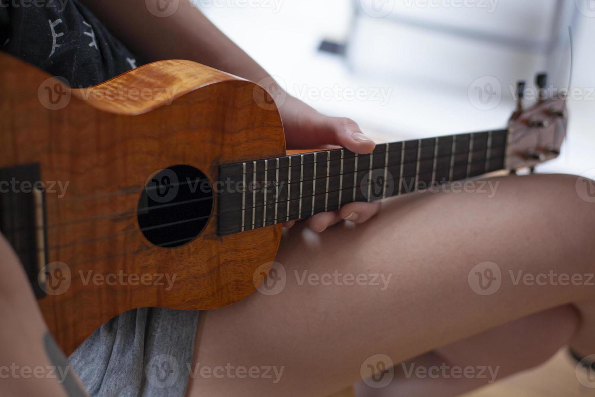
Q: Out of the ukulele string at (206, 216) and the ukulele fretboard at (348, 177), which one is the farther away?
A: The ukulele fretboard.
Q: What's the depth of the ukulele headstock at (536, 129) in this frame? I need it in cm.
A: The depth is 65.6 centimetres.
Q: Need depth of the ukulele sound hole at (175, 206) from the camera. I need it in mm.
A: The camera is 444 millimetres from the ukulele sound hole at (175, 206).
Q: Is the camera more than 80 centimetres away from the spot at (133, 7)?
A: no
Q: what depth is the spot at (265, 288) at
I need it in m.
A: Approximately 0.480 metres.
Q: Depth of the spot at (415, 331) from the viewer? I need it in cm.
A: Around 48.9 centimetres.
